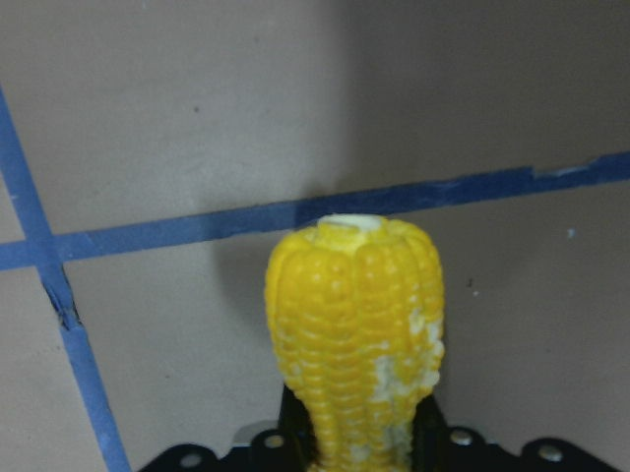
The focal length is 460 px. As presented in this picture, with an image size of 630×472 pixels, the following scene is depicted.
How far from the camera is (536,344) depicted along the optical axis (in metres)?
0.198

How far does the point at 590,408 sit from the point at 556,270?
74mm

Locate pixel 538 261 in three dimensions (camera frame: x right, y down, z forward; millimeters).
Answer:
(90, 11, 187)

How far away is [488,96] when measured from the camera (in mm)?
168

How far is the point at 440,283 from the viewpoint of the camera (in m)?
0.135

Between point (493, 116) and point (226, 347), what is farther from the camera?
point (226, 347)

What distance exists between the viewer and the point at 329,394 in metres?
0.131

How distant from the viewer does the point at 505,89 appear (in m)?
0.167

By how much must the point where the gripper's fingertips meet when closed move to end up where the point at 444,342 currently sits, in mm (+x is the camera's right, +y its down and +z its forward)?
(42, -12, 37)

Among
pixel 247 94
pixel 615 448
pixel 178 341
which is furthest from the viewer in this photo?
pixel 615 448

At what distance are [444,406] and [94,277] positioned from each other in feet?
0.530

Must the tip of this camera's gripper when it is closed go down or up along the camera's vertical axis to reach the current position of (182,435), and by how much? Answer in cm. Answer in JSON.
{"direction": "down", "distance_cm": 3.3}

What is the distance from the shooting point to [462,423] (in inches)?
8.26

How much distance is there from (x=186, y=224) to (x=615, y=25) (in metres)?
0.174

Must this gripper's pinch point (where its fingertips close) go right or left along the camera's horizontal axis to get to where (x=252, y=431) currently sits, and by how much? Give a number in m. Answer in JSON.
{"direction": "left", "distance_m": 0.042}

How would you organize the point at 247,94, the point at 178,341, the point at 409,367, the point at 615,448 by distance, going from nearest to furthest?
the point at 409,367
the point at 247,94
the point at 178,341
the point at 615,448

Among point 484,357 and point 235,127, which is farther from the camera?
point 484,357

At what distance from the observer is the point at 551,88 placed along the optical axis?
6.59 inches

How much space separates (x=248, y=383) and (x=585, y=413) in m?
0.156

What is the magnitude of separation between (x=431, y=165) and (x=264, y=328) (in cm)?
9.6

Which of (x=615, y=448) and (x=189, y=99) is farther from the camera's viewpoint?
(x=615, y=448)

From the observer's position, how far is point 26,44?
6.26 inches

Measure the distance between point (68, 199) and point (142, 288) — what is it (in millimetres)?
45

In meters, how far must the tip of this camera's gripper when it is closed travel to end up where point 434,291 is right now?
0.055

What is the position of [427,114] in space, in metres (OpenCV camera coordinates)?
(0.040, -0.045, 0.169)

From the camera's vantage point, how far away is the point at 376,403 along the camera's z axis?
0.131 metres

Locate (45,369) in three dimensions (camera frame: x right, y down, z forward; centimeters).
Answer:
(-11.8, 5.8, 19.6)
